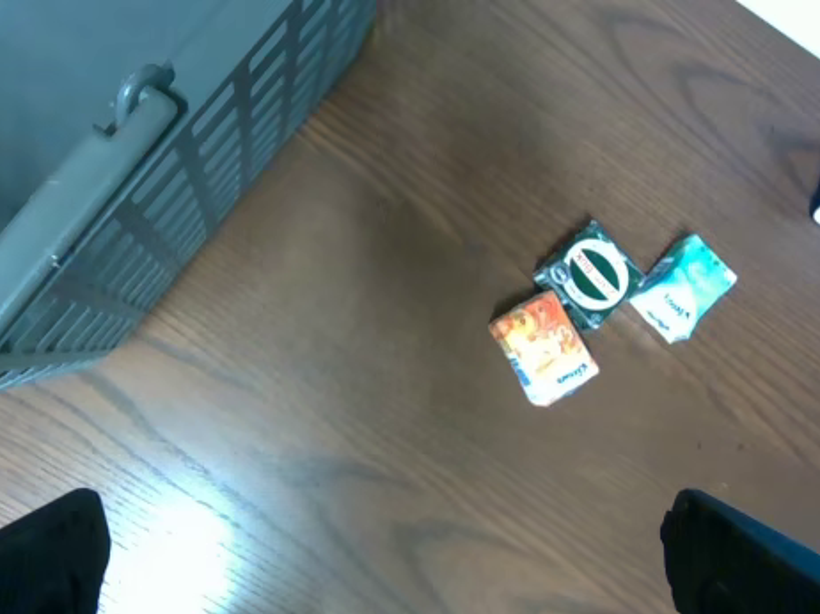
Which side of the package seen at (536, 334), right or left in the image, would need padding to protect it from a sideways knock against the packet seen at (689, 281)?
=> right
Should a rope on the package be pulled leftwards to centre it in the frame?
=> yes
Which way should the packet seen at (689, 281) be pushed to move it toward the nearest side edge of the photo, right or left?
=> right
